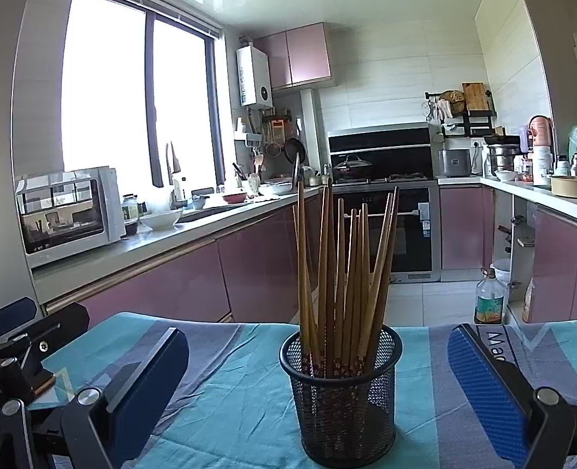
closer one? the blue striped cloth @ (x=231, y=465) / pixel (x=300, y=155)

The blue striped cloth @ (x=231, y=465).

